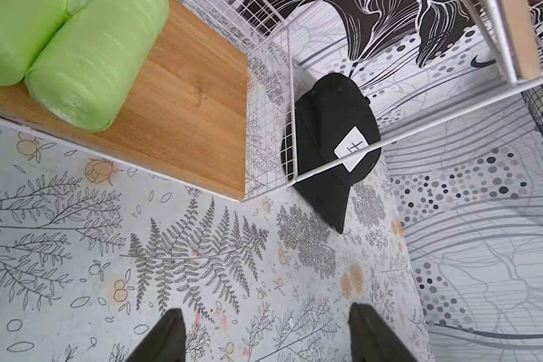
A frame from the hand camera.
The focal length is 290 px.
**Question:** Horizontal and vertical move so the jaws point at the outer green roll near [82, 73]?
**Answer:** 109 millimeters left; 49 millimeters up

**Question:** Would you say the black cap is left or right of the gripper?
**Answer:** Right

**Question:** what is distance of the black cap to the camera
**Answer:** About 435 millimeters

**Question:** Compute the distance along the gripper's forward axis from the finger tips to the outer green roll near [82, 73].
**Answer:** About 113 millimeters

